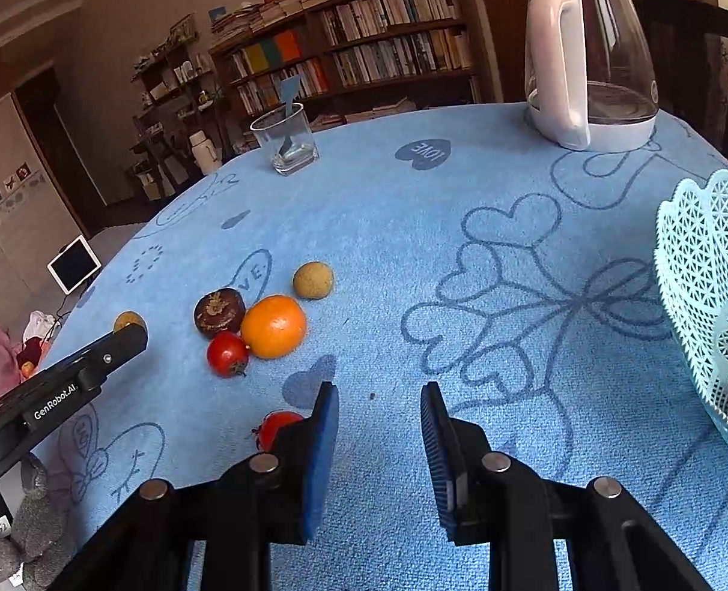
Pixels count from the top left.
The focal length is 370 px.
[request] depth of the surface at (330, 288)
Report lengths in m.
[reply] 0.252 m
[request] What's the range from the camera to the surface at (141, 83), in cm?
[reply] 247.8 cm
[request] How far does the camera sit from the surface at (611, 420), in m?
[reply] 0.132 m
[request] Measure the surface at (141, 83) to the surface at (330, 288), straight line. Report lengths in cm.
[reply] 355.4 cm
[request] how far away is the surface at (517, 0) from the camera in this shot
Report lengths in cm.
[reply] 124.0 cm
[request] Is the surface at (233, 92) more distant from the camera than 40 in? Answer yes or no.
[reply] yes
